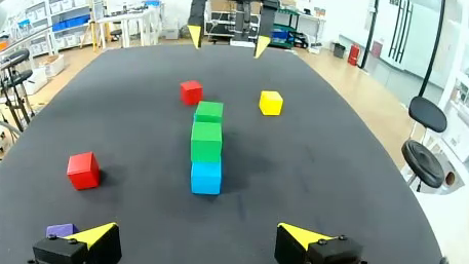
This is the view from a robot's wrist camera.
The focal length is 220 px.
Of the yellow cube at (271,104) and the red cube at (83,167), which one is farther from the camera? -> In terms of distance to the camera, between the red cube at (83,167) and the yellow cube at (271,104) the larger belongs to the yellow cube.
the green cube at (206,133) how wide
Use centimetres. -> Measured across, the green cube at (206,133) comes to 2.9 centimetres.
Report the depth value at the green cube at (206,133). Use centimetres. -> Along the camera's viewing axis, the green cube at (206,133) is 21.5 centimetres out.
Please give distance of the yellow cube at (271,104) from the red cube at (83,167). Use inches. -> The distance of the yellow cube at (271,104) from the red cube at (83,167) is about 11.5 inches.
